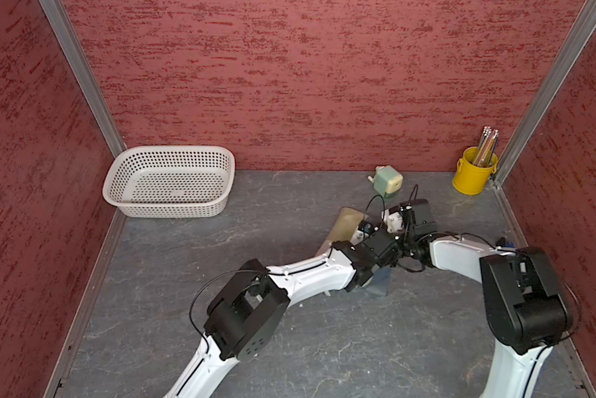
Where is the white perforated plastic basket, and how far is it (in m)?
(189, 179), 1.211 m
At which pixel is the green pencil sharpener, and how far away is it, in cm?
(386, 181), 112.6 cm
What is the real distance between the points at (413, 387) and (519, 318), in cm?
39.3
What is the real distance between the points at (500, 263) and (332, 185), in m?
0.701
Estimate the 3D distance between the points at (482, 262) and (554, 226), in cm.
60.5
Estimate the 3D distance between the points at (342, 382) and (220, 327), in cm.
38.6
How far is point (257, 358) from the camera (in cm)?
87.1
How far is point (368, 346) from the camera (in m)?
0.888
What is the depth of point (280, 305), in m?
0.543
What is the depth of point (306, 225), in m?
1.112
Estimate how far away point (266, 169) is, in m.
1.266
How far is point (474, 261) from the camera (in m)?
0.619
